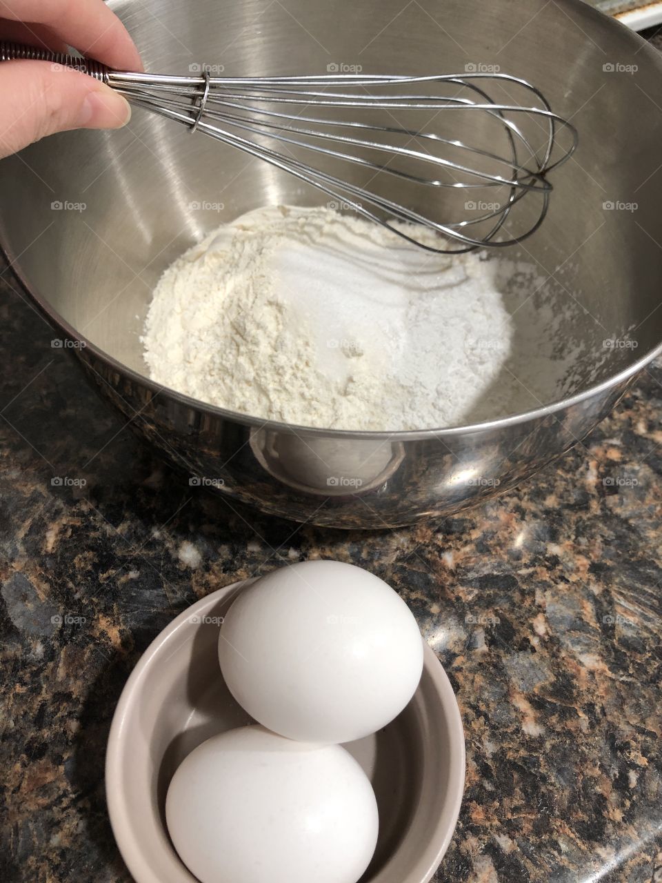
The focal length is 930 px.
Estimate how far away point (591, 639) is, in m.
0.28
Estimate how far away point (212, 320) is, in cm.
33.9
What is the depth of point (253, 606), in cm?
24.0
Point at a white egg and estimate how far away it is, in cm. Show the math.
Location: (321, 651)
Endpoints: (220, 637), (421, 665)
Apparent size = sqrt((421 - 220)^2 + (665 - 637)^2) = 203 px
True size ≈ 5.1 cm
Depth = focal length * true size / apparent size = 930 * 5.1 / 203 = 23.4 cm
